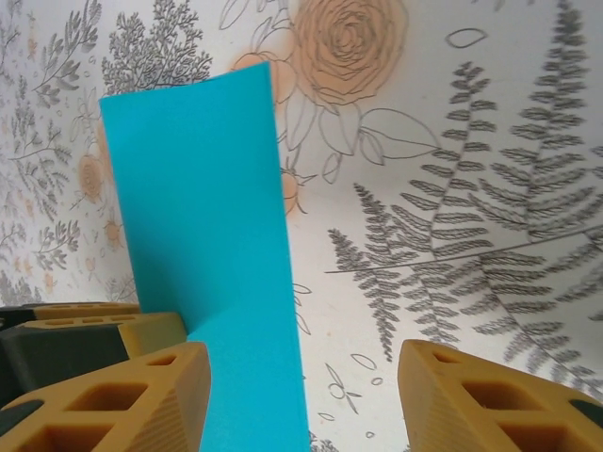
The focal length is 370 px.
what depth is the paper at pixel (x=203, y=207) at
Measure in cm.
Close to 17 cm.
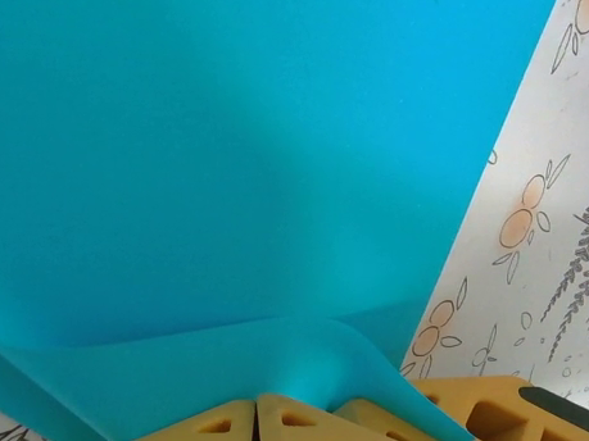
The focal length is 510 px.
what depth is pixel (x=472, y=373) at
Measure in cm.
Close to 15 cm.
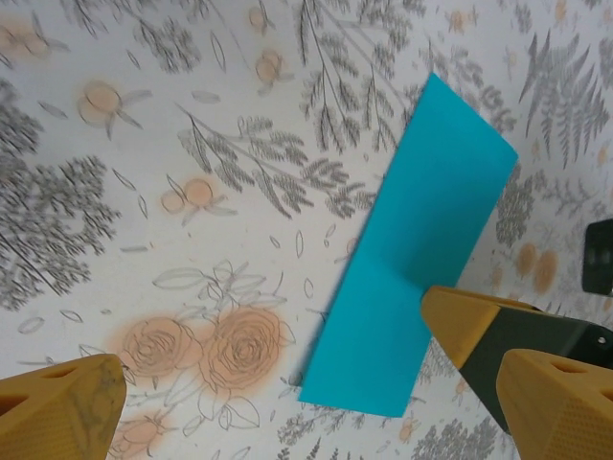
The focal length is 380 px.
what depth is the paper at pixel (x=413, y=259) at
Measure in cm.
Close to 23 cm.
